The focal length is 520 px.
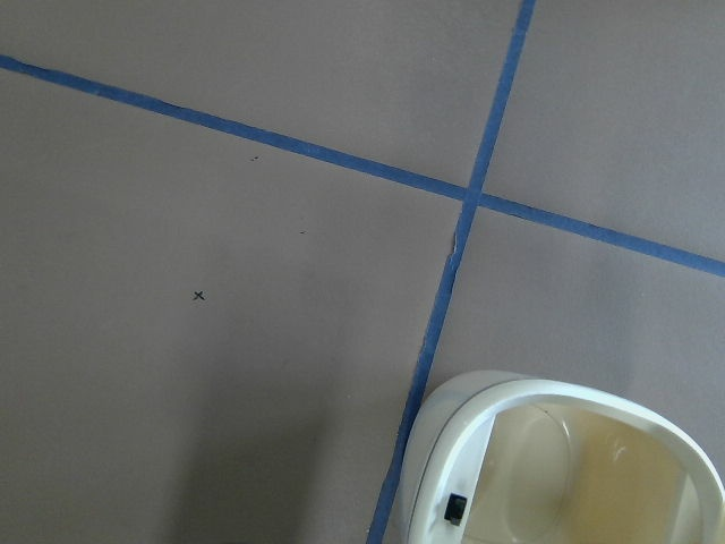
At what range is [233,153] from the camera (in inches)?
15.22

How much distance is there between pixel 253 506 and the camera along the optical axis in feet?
1.180

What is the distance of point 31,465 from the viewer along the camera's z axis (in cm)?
36.3

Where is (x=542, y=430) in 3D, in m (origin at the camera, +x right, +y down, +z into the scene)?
(0.122, 0.110, 0.360)

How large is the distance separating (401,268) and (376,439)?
121 millimetres

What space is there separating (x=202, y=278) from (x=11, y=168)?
0.166 metres

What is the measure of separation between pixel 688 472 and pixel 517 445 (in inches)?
5.30

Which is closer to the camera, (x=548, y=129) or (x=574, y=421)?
(x=574, y=421)

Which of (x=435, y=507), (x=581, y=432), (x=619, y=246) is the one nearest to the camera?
(x=435, y=507)

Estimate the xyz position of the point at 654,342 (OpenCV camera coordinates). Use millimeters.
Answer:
(206, 51, 371)

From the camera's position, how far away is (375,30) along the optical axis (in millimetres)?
397

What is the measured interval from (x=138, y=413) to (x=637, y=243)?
0.375m

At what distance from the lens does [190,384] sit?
36.9 centimetres

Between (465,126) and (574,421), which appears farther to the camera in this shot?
(465,126)

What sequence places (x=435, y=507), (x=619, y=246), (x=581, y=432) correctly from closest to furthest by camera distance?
(x=435, y=507)
(x=581, y=432)
(x=619, y=246)

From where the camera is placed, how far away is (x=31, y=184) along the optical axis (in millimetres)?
385

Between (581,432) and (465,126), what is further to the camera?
(465,126)

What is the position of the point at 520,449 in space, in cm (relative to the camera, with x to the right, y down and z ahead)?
(10.7, 12.3, 35.9)

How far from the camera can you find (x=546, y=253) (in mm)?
378

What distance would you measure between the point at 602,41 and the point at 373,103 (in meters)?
0.180

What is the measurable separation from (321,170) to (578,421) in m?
0.251

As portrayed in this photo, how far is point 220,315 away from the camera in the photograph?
0.374 m

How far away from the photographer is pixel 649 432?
232 mm
